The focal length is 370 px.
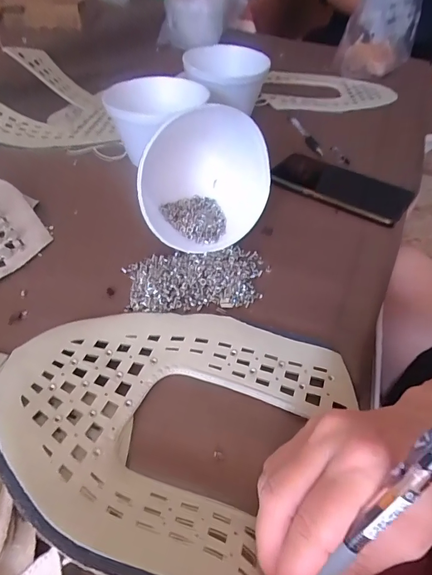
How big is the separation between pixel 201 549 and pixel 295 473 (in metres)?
0.059

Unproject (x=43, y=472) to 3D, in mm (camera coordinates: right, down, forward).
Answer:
(-96, 103, 209)

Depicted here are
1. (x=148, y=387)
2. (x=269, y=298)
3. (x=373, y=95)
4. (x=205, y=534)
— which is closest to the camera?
(x=205, y=534)

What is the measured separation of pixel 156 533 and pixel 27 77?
2.132ft

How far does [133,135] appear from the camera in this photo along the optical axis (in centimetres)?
45.6

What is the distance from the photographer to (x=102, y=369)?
27.3cm

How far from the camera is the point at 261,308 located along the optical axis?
32.4cm

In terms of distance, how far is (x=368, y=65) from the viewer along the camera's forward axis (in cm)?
74.1

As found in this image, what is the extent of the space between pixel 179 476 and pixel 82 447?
0.203 ft

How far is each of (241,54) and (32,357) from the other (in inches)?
20.88

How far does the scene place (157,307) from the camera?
1.048 ft

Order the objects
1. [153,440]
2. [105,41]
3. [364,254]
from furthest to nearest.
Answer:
[105,41]
[364,254]
[153,440]

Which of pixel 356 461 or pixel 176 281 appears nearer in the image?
pixel 356 461

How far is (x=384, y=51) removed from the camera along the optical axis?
28.33 inches

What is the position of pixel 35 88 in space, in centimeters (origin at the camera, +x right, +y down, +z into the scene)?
(-28.2, -31.3, 58.6)

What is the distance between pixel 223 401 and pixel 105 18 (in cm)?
92.9

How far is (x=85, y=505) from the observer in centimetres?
19.9

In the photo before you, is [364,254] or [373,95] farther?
[373,95]

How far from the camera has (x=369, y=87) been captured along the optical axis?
698 mm

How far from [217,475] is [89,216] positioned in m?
0.316

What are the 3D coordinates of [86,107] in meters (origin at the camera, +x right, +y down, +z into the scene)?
(-0.208, -0.288, 0.598)

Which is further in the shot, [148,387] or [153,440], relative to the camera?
[148,387]

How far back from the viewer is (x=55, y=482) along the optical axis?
0.206 meters
